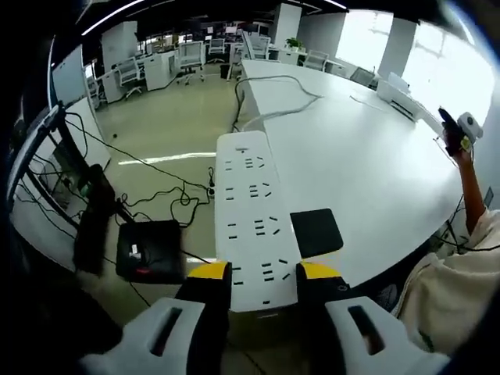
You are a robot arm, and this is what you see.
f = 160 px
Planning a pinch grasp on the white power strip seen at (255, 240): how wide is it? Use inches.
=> The white power strip seen at (255, 240): about 2.8 inches.
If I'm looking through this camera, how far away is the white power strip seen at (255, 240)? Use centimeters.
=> The depth is 14.0 centimeters.
